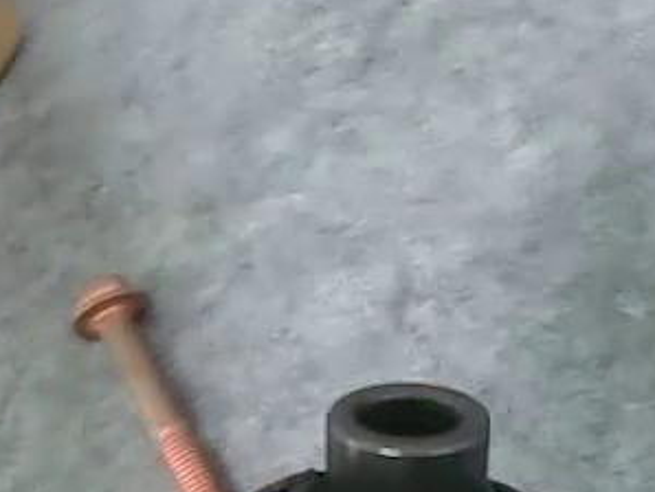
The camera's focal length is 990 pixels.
Input: For this image, determine the depth of point x=341, y=73. No need to be exact. Reply in plain English.
Output: Maybe 27 centimetres.
Input: For this image, determine the depth of point x=322, y=332. No need to be exact. Reply in plain English.
Output: Maybe 25 centimetres.
Input: For this image, determine the depth of point x=416, y=18. No need to be exact. Reply in plain English.
Output: Maybe 27 centimetres.
Input: For this image, determine the depth of point x=546, y=422. No need to be exact. Reply in plain English.
Output: Maybe 22 centimetres.
Input: For this image, determine the depth of point x=36, y=457. No need to be exact. Reply in plain English.
Output: Maybe 27 centimetres.
